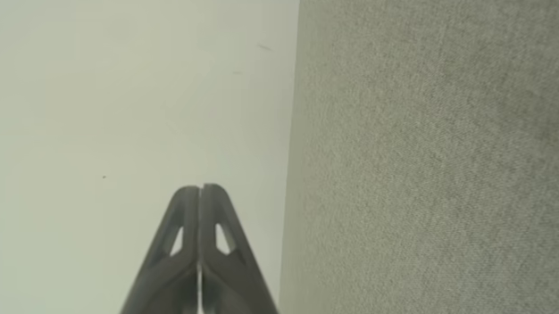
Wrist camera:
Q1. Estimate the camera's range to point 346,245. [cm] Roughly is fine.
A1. 32 cm

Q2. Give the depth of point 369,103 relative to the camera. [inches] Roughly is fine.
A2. 11 in

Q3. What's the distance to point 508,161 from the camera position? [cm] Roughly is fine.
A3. 17 cm

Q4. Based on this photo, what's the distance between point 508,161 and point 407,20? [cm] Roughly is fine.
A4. 9 cm

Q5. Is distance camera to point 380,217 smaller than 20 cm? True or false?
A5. false

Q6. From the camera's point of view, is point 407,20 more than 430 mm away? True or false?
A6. false

